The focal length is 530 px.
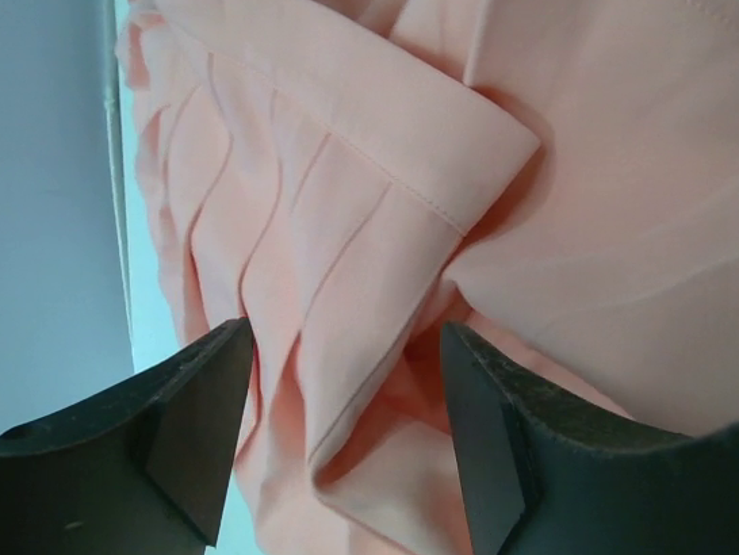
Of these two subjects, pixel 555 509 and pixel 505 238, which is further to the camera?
pixel 505 238

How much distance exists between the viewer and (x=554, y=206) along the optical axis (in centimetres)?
17.4

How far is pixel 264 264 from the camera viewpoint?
0.886 ft

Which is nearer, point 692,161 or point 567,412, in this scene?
point 567,412

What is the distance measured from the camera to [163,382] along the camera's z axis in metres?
0.10

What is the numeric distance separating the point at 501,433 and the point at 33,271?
2.231ft

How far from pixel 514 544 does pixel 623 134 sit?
0.411ft

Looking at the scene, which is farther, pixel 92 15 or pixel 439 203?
pixel 92 15

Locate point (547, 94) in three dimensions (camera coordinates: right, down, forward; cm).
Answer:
(5.7, -5.8, 16.7)

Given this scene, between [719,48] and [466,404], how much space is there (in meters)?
0.11

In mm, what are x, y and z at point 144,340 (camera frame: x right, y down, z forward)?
(-267, 74, 623)

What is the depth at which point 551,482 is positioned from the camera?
0.06 metres

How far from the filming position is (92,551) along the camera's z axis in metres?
0.07

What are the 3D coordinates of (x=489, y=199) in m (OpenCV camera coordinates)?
(0.039, -0.025, 0.173)

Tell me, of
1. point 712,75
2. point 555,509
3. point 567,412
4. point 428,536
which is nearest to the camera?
point 555,509

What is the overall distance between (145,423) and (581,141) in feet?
0.48

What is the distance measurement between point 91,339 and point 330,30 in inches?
23.79

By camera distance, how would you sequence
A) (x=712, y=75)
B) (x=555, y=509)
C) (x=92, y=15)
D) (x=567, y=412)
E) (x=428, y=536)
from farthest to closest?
(x=92, y=15)
(x=428, y=536)
(x=712, y=75)
(x=567, y=412)
(x=555, y=509)

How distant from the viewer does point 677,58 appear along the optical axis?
0.460ft

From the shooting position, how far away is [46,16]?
0.58 meters

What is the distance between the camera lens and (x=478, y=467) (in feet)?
0.33

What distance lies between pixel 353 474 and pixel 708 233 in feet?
0.45

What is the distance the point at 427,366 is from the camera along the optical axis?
0.684 ft
